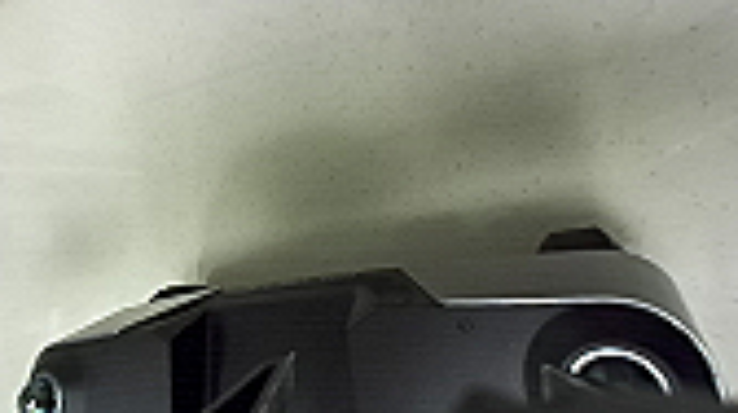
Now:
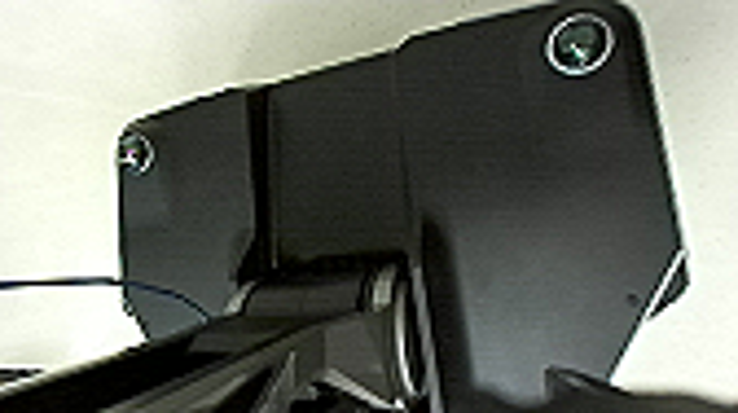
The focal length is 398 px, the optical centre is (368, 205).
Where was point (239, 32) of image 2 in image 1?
[206, 178]
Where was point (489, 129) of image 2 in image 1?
out of view
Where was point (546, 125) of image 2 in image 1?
out of view
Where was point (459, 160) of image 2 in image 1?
out of view
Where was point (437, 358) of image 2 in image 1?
out of view
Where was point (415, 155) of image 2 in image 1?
out of view
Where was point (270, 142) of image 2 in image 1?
[200, 392]
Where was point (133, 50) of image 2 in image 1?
[99, 189]
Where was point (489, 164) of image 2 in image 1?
out of view
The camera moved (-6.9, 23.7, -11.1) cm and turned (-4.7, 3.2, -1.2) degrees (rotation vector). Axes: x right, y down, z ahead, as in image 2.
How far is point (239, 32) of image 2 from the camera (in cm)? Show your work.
In image 1: (206, 178)
Lens distortion: small
Corrected for the turn = (206, 178) rotated by (4.7, -3.2, 1.2) degrees = (179, 140)
Disparity in y = 140 - 32 = 108 px
Pixels from centre = 140 - 205 = -65 px
Depth = (focal length * move down - pixels from centre * move ahead) / disparity = (398 * 23.7 - (-65) * (-11.1)) / 108 = (9432.6 - 721.5) / 108 = 8711.1 / 108 = 80.7 cm
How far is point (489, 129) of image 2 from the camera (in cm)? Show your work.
In image 1: out of view, so can't triangulate
Depth: about 39.6 cm
